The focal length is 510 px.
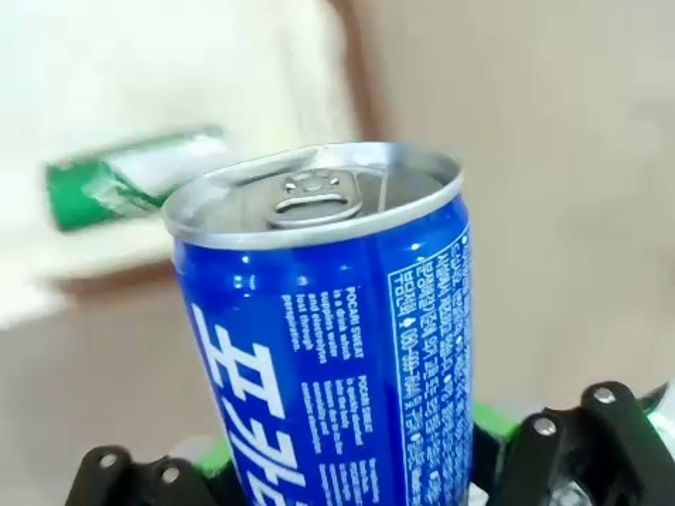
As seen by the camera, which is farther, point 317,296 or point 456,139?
point 456,139

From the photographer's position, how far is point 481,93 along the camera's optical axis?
0.429 m

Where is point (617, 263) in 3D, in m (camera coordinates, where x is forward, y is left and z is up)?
(0.509, -0.309, -0.012)

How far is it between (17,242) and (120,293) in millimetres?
94

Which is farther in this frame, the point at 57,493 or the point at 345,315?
the point at 57,493

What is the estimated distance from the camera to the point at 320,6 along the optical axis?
14.87 inches

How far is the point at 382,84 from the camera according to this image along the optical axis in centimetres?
40.4

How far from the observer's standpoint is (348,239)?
0.079 metres

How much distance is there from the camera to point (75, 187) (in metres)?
0.307

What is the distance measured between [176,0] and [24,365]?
319 mm

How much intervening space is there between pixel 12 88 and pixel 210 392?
0.295m

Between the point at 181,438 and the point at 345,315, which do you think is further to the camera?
the point at 181,438

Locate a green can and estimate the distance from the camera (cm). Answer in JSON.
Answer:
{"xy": [133, 178], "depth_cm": 31.5}

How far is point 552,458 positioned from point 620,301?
0.506 m

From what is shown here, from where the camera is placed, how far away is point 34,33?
0.320 metres

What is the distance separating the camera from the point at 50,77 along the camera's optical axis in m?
0.331

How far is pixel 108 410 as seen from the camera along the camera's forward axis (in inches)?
15.39

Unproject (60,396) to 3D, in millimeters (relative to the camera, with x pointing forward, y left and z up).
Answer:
(378, 233, -122)
